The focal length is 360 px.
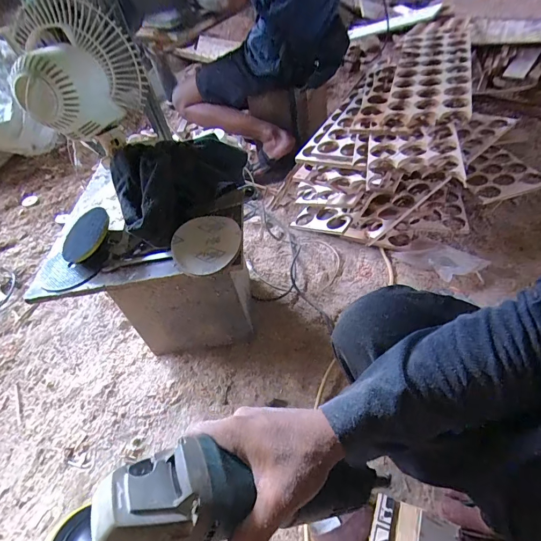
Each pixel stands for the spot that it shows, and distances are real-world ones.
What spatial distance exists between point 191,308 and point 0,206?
3.292ft

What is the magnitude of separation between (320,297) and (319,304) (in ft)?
0.08

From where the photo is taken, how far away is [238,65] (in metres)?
1.09

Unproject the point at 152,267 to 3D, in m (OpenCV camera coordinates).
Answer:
(-0.169, -0.005, 0.515)

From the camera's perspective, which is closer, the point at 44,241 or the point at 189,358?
the point at 189,358

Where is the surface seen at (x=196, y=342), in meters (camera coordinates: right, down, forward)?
(-0.155, 0.149, 0.750)

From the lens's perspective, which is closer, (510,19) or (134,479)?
(134,479)

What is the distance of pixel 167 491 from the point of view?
0.815 feet

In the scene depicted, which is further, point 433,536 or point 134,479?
point 433,536

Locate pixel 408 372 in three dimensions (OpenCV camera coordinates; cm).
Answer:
(11.9, 8.8, 31.2)

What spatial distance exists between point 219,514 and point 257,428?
2.51 inches

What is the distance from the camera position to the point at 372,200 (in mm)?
933

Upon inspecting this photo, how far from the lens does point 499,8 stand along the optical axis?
49.93 inches

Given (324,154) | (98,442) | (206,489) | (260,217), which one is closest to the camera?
(206,489)

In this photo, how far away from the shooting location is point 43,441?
68.8cm

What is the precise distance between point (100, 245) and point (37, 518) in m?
0.47

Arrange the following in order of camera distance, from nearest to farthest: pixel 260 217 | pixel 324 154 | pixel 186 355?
pixel 186 355 → pixel 324 154 → pixel 260 217

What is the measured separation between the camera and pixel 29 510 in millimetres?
608

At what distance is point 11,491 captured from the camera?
640 mm

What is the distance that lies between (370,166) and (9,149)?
1.33 metres

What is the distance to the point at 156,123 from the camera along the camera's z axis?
61.6 cm

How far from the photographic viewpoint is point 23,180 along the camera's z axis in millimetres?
1344

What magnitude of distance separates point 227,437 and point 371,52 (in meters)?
1.63
